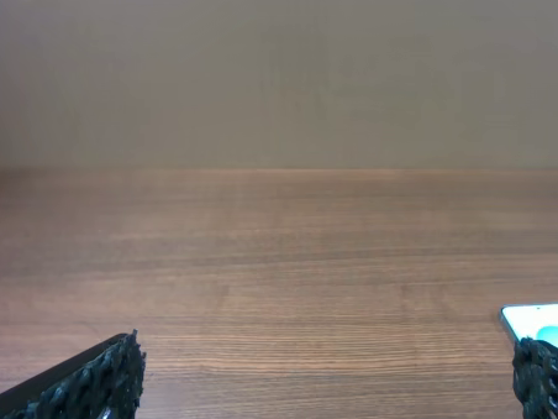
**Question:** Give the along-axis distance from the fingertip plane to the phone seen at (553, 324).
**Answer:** Something like 7.5 in.

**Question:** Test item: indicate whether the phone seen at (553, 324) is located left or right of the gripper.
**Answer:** It's right for the phone seen at (553, 324).

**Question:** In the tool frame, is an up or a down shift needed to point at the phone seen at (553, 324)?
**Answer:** Shift down.

